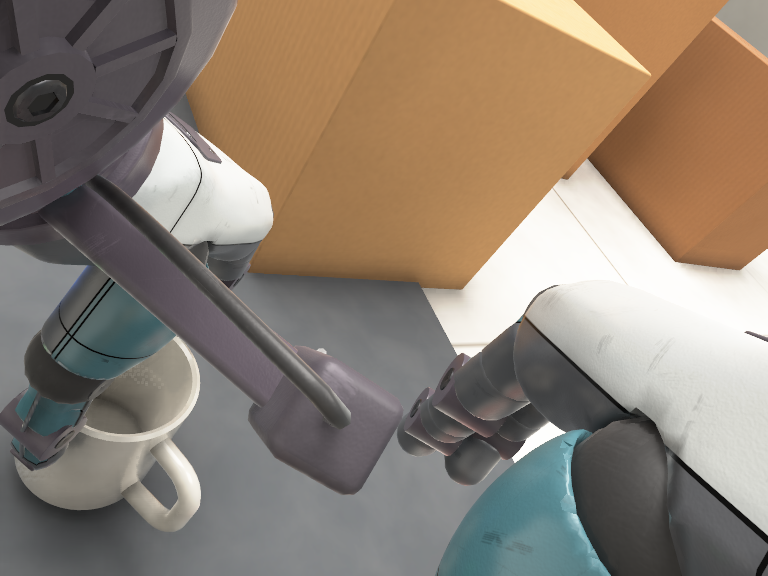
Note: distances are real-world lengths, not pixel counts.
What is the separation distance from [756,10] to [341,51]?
3.649 meters

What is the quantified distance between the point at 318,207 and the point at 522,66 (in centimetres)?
19.7

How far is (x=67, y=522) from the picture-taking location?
33.2 centimetres

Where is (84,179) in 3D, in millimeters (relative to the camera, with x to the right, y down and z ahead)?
(-53, -19, 107)

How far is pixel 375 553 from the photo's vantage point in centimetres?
41.5

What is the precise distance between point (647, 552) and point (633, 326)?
0.041m

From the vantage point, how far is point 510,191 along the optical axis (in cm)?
59.2

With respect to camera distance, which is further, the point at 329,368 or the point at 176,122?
the point at 176,122

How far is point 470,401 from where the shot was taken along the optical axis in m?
0.191

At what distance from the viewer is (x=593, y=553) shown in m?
0.086

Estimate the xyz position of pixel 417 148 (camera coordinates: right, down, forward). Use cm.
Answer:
(2.8, -11.5, 49.4)

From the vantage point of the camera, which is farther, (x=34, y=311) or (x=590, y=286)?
(x=34, y=311)

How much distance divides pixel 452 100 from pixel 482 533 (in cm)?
41.4

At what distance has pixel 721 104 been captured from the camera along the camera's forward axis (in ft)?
3.643

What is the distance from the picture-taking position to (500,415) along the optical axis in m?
0.191

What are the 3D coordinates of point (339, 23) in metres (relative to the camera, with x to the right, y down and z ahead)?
(-0.032, -0.189, 0.430)

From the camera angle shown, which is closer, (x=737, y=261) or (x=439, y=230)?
(x=439, y=230)

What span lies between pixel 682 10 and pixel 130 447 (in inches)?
39.25

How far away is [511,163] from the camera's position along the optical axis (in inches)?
21.95

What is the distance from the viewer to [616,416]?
10.2 centimetres

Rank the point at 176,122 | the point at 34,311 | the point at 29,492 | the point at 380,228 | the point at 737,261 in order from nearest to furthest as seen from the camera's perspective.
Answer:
the point at 176,122
the point at 29,492
the point at 34,311
the point at 380,228
the point at 737,261

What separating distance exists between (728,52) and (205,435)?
1156 millimetres

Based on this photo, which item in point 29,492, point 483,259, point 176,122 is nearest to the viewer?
point 176,122
